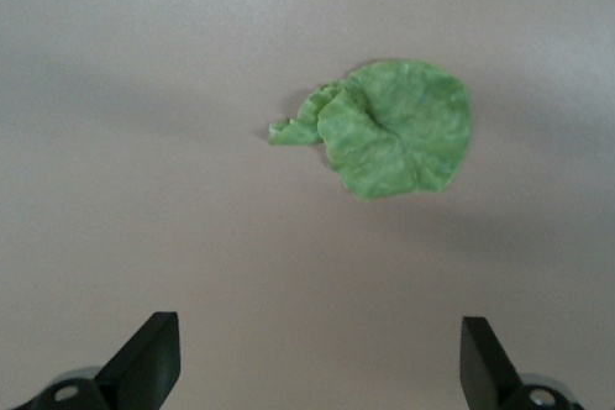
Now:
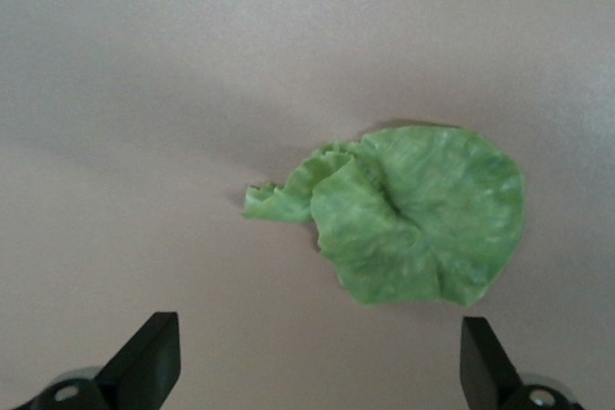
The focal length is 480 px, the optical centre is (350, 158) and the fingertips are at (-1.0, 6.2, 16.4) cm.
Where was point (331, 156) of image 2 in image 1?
[328, 91]
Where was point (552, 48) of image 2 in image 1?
out of view
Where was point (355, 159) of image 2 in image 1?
[345, 91]
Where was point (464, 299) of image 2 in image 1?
[437, 187]
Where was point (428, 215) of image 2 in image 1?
[402, 126]
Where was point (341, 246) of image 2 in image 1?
[343, 156]
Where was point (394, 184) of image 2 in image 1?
[375, 106]
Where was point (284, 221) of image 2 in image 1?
[299, 144]
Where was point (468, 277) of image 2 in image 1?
[437, 169]
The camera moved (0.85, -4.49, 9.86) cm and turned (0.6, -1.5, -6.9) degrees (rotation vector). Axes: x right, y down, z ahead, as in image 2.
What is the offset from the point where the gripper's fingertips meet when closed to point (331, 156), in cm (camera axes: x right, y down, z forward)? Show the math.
Same point in image 1: (328, 91)
Lens distortion: small
With the camera's turn undone = (328, 91) rotated by (-0.6, 1.5, 6.9) degrees = (348, 95)
Disparity in y = 95 − 156 = -61 px
Pixels from centre = 95 − 158 = -63 px
Depth = (focal length × move down − pixels from centre × move ahead) / disparity = (480 × (-4.49) − (-63) × 9.86) / (-61) = (-2155.2 − (-621.18)) / (-61) = -1534.02 / (-61) = 25.1 cm
Right of the camera = (x − centre x) × depth / focal length = (331 − 350) × 25.1 / 480 = -1.0 cm
Down from the camera = (y − centre y) × depth / focal length = (156 − 158) × 25.1 / 480 = -0.1 cm
Offset = (right, down, depth) − fingertips = (-1.0, -0.1, 25.1) − (-1.0, 6.2, 16.4) = (0.0, -6.3, 8.7) cm
If I closed now, would that point be between the fingertips? no
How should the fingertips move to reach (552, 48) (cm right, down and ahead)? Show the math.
Same point in image 1: out of view, so can't triangulate
Estimated depth ≈ 23.3 cm
Right of the camera = (x − centre x) × depth / focal length = (552 − 350) × 23.3 / 480 = 9.8 cm
Down from the camera = (y − centre y) × depth / focal length = (48 − 158) × 23.3 / 480 = -5.3 cm
Offset = (right, down, depth) − fingertips = (9.8, -5.3, 23.3) − (-1.0, 6.2, 16.4) = (10.8, -11.5, 6.9) cm
If I closed now, would that point be between the fingertips? no
